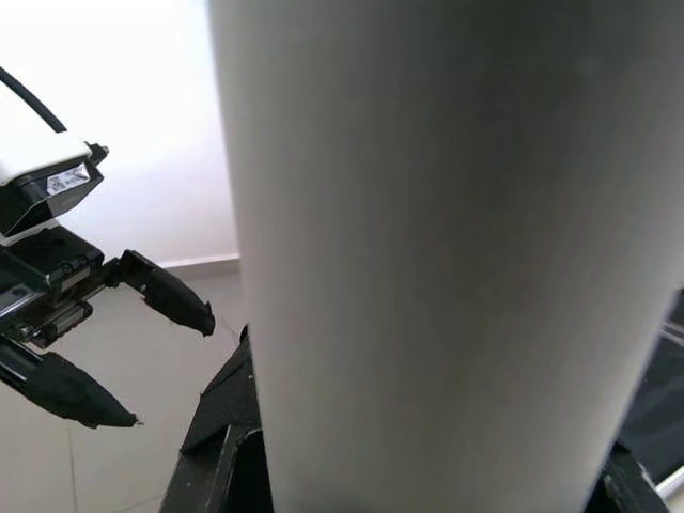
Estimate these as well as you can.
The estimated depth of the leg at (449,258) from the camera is 4.4 cm.
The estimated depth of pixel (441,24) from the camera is 3.8 cm.
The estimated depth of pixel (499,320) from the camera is 4.7 cm.
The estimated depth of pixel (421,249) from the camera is 4.4 cm.
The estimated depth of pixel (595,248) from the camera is 4.5 cm.
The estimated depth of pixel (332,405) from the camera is 5.6 cm.
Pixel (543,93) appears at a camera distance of 3.9 cm.
